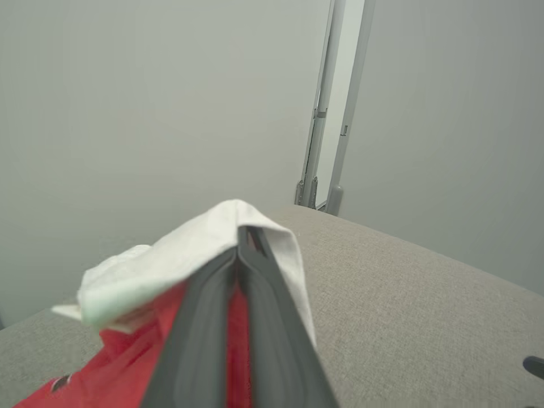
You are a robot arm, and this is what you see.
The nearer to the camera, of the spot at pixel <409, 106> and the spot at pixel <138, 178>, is the spot at pixel <138, 178>.
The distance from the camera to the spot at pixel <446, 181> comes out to 803 mm.
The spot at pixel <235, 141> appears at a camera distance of 744 mm.
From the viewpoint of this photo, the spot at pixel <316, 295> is 315 mm away.
